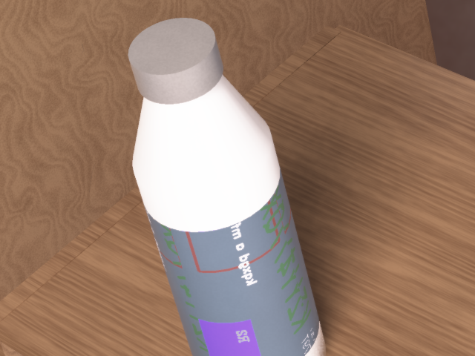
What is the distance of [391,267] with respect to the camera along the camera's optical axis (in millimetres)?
826

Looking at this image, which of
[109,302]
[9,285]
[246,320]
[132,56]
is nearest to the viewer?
[132,56]

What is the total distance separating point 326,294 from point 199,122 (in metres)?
0.141

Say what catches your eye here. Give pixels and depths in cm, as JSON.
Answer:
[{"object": "bottle", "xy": [217, 202], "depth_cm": 71.6}]

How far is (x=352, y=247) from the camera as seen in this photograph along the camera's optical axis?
33.01 inches

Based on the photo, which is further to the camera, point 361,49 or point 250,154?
point 361,49

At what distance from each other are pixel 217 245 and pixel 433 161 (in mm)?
166

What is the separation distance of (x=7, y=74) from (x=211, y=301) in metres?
0.574

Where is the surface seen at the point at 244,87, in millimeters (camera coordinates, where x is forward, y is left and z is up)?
(1456, -5, 63)

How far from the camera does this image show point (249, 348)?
76.4cm

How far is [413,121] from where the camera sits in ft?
2.913

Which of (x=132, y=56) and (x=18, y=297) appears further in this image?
(x=18, y=297)

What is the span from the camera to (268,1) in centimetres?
143.9

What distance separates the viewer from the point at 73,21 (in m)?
1.318

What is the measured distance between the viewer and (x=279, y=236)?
742 millimetres

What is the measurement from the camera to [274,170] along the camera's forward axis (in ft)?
2.399

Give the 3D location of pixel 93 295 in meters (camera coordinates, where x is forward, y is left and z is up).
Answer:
(0.849, 0.058, -0.048)
